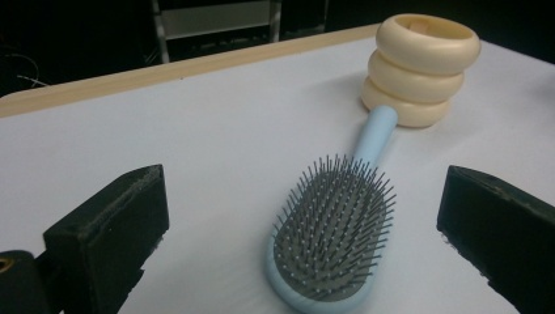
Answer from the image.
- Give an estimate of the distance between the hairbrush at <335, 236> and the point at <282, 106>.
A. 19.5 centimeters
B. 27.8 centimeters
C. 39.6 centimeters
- A. 19.5 centimeters
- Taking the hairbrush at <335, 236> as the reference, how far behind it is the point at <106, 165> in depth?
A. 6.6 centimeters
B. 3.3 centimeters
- A. 6.6 centimeters
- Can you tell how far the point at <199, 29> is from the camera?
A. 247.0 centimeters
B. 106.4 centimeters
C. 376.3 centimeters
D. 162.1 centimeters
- D. 162.1 centimeters
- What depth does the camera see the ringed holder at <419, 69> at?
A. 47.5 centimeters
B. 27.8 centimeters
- B. 27.8 centimeters
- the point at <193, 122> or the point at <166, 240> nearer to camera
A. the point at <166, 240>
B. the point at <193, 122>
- A. the point at <166, 240>
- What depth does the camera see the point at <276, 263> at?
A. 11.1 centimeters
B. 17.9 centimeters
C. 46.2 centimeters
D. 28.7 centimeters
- B. 17.9 centimeters
